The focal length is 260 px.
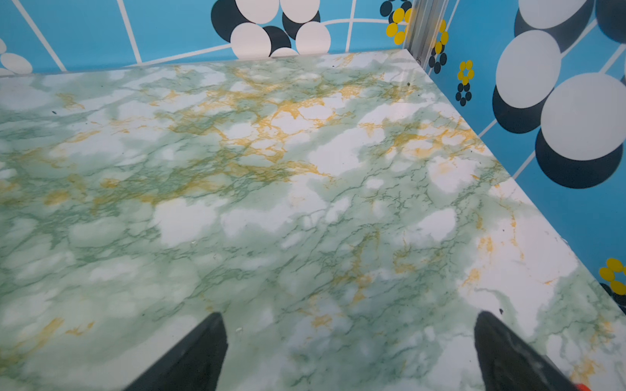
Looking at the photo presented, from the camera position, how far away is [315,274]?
196 mm

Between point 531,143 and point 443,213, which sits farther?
point 531,143

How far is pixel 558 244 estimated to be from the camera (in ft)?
0.655

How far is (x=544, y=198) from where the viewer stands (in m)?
0.263

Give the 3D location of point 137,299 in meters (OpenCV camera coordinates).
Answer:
(-0.112, 0.063, 0.193)

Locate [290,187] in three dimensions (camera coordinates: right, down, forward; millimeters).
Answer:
(-17, -7, 238)

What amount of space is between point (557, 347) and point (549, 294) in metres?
0.035

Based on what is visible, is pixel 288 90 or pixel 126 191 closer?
pixel 126 191

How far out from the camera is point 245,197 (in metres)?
0.234

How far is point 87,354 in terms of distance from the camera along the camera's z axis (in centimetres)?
17.7

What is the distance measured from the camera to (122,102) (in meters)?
0.304

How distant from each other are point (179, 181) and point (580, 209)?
15.33 inches

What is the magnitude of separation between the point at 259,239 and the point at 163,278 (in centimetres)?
6.6

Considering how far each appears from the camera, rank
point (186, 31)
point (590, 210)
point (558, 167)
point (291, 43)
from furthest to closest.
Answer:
point (291, 43) → point (186, 31) → point (558, 167) → point (590, 210)

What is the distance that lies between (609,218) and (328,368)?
0.926ft

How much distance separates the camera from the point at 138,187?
24.2cm

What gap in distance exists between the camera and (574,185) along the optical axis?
0.755 ft

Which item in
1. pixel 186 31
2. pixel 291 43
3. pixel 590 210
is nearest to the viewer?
pixel 590 210

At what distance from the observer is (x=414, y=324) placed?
17.4cm

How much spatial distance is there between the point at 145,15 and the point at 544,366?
1.504 ft

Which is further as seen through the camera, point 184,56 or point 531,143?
point 184,56

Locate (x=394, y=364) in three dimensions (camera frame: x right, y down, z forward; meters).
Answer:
(0.052, 0.099, 0.163)

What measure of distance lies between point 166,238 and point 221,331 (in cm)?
14.1
